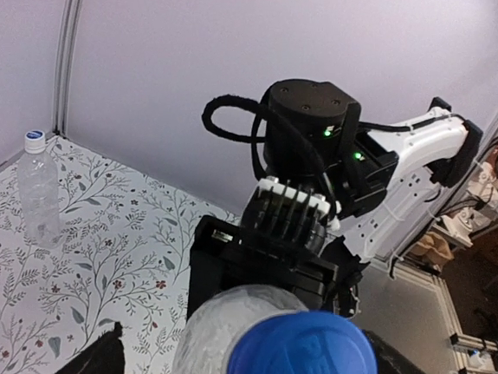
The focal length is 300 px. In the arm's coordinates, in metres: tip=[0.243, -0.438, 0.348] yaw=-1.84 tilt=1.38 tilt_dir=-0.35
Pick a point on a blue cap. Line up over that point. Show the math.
Blue cap: pixel (301, 362)
Going straight down, the gripper lands: below the picture
Gap right in the picture: about -0.005 m
Gap up in the picture: about -0.023 m (measured in the arm's xy plane; from this camera angle, the point appears above the landing spot)
Picture right, in the arm's axes = (cos(yaw), sin(yaw)) = (cos(-1.84), sin(-1.84)) = (-0.266, -0.964)
Picture up, in the arm's axes = (-sin(yaw), cos(yaw)) = (0.964, -0.266)
Move = gap right * picture right + gap up * picture up = -0.005 * (-0.266, -0.964) + (-0.023) * (0.964, -0.266) = (-0.021, 0.011) m
Goal = tip + move = (0.243, -0.438) + (-0.021, 0.011) = (0.222, -0.427) m
Length of the move = sqrt((-0.021)^2 + 0.011^2) = 0.024 m
Lined up before moving (within 0.02 m)? 0.024 >= 0.02, so no
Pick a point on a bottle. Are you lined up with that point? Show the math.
Bottle: pixel (37, 171)
Going straight down, the gripper lands: below the picture
Gap right in the picture: about -0.236 m
Gap up in the picture: about 0.263 m
Picture right, in the arm's axes = (cos(yaw), sin(yaw)) = (cos(-1.84), sin(-1.84)) = (-0.266, -0.964)
Picture up, in the arm's axes = (-sin(yaw), cos(yaw)) = (0.964, -0.266)
Move = gap right * picture right + gap up * picture up = -0.236 * (-0.266, -0.964) + 0.263 * (0.964, -0.266) = (0.316, 0.158) m
Goal = tip + move = (0.243, -0.438) + (0.316, 0.158) = (0.559, -0.280) m
Length of the move = sqrt(0.316^2 + 0.158^2) = 0.353 m
Lined up (within 0.02 m)? 0.353 >= 0.02, so no
